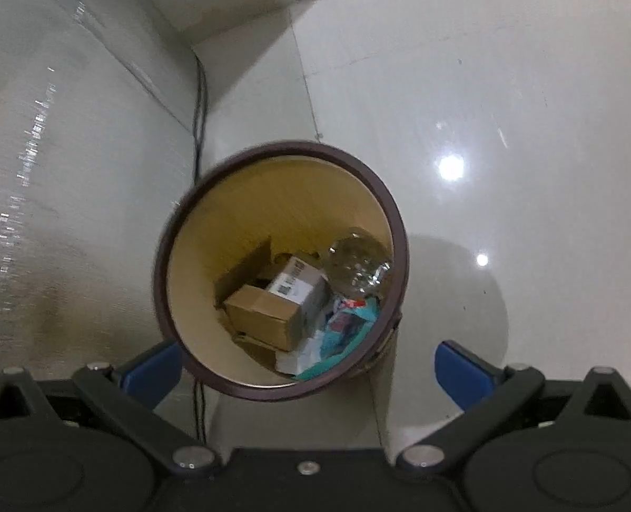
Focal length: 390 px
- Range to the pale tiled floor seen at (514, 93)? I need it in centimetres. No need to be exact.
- Roughly 61 cm
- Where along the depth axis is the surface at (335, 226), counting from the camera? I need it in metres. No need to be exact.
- Roughly 0.47 m
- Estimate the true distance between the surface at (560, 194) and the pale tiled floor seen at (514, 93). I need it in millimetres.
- Roughly 217 mm
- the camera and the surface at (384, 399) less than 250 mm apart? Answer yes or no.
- No
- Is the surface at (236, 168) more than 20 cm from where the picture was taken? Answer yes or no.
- Yes
